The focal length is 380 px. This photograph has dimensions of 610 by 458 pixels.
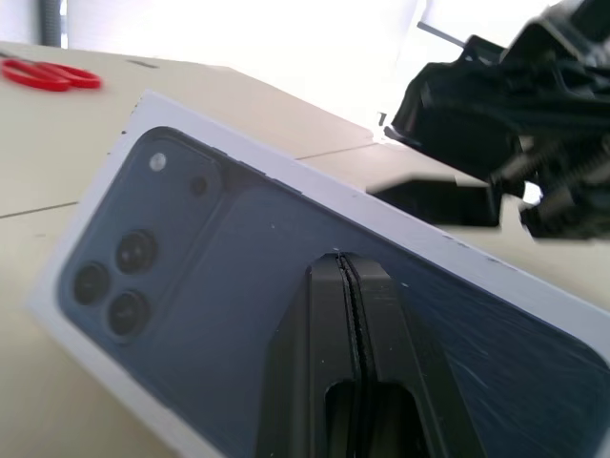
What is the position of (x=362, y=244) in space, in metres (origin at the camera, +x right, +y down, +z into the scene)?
(0.016, 0.004, 0.108)

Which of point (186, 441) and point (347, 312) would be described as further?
point (186, 441)

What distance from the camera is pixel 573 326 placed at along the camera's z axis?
8.9cm

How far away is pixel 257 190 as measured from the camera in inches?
4.74

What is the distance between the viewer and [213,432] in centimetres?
10.2

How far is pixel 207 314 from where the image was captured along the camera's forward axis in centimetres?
11.5

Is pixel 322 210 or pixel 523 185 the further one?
pixel 523 185

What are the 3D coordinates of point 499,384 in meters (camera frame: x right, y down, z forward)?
(0.048, 0.037, 0.092)

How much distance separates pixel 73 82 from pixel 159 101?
37.4cm

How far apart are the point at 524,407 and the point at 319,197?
0.075m

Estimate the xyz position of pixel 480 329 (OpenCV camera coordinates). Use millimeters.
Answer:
(44, 25, 95)

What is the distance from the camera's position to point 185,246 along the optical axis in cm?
12.3

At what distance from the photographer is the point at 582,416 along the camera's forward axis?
87 mm

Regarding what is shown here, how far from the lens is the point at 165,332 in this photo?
0.117 metres

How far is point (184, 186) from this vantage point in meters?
0.128

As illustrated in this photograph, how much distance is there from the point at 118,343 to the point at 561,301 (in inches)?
5.02

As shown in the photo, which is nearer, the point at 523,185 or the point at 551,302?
the point at 551,302

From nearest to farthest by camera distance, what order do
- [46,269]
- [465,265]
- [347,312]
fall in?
[347,312] → [465,265] → [46,269]

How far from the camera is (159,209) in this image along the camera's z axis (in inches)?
5.06

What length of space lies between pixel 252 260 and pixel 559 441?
0.090 metres

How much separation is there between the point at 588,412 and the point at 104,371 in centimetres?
13.4

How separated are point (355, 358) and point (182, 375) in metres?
0.070

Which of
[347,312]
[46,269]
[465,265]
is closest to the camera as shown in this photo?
[347,312]
